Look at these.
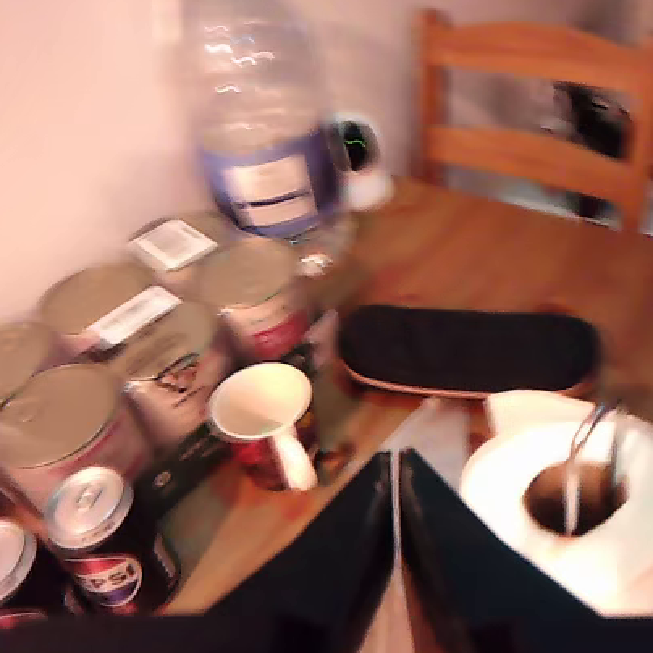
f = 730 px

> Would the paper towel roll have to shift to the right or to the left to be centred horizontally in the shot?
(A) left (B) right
A
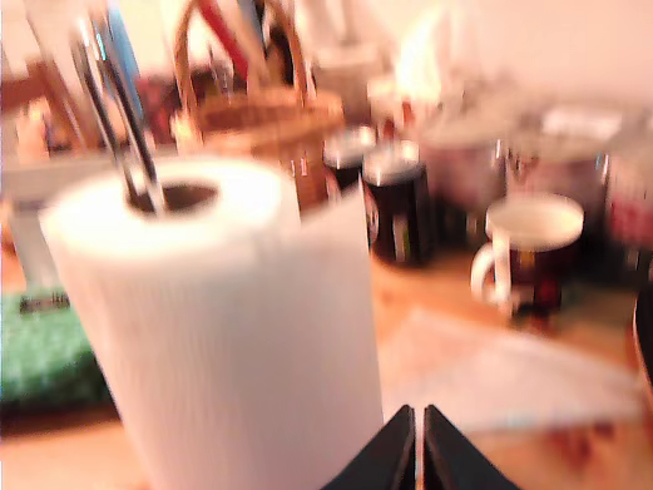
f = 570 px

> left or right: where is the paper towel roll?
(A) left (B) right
A
